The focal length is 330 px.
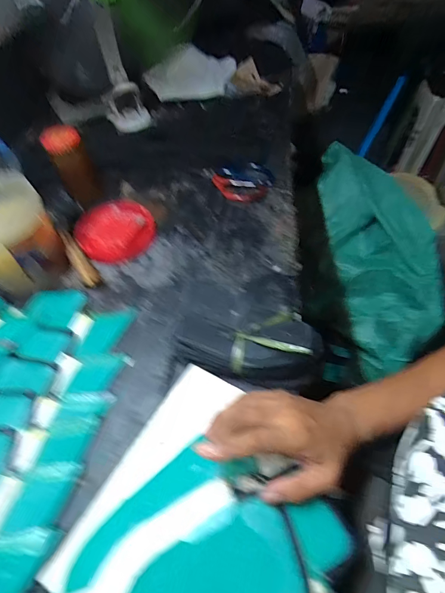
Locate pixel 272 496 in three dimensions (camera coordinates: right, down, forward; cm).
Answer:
(4.1, 16.7, 27.9)

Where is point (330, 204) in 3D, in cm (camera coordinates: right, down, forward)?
(31.1, -26.3, 96.1)

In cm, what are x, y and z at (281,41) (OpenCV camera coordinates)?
(15.6, -67.2, 88.1)

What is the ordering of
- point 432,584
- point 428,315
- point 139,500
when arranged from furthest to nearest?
point 428,315 → point 139,500 → point 432,584

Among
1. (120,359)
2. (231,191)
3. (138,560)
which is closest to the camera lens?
(138,560)

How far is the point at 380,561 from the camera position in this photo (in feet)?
0.958

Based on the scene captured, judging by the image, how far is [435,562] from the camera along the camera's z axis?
0.617ft

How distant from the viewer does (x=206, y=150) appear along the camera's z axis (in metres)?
0.682

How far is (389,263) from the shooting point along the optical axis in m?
0.961

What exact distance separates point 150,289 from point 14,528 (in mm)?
296

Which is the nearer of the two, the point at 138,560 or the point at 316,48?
the point at 138,560

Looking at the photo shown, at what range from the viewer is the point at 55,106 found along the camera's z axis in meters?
0.802

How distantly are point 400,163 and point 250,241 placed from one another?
1291 mm

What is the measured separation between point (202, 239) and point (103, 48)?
0.505 m

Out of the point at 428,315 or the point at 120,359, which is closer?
the point at 120,359

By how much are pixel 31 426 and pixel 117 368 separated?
104 millimetres

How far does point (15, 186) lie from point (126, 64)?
484 mm

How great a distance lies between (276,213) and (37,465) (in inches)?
18.50

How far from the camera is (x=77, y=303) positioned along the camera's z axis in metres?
0.469

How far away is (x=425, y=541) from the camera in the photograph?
199 millimetres

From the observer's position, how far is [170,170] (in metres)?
0.661

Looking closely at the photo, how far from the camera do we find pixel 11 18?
57.1 cm

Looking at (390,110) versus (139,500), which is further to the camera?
(390,110)
